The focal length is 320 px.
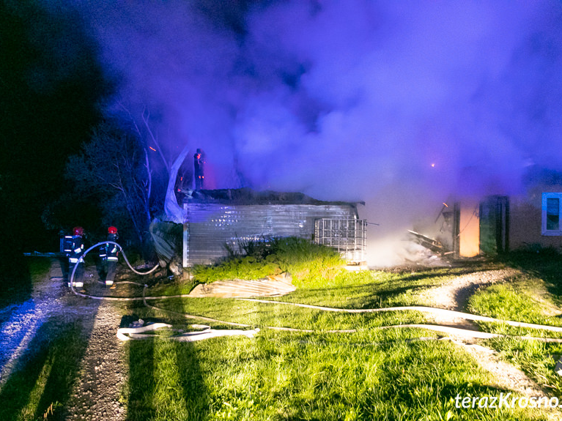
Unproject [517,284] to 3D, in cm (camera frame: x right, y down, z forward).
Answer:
(474, 148, 652)

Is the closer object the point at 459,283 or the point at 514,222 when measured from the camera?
the point at 459,283

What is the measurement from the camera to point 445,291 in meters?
6.21

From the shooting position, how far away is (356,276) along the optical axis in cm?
851

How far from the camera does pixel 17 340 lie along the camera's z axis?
4.35 metres

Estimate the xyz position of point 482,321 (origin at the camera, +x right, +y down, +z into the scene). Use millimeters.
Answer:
(2785, 1534, 4491)

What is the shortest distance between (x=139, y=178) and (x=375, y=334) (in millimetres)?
18078

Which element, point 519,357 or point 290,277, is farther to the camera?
point 290,277

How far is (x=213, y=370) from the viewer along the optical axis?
129 inches

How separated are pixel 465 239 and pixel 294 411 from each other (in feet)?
40.2

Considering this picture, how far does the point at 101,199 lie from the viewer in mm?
19103

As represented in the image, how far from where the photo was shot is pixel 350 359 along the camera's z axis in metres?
3.43

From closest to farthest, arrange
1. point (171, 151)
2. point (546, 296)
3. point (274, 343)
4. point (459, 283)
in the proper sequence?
point (274, 343)
point (546, 296)
point (459, 283)
point (171, 151)

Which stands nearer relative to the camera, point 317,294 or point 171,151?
point 317,294

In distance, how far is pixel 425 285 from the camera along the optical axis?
22.1ft

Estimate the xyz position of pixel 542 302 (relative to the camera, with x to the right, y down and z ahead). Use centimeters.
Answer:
(434, 152, 542)

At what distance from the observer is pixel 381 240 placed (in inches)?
475

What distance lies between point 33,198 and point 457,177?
88.3ft

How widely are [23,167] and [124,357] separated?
25.4 meters

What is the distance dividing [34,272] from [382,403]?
12.0 metres

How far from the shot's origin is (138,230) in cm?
1850

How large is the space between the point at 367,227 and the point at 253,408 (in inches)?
389

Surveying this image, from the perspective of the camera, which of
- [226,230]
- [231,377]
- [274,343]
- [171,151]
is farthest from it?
[171,151]
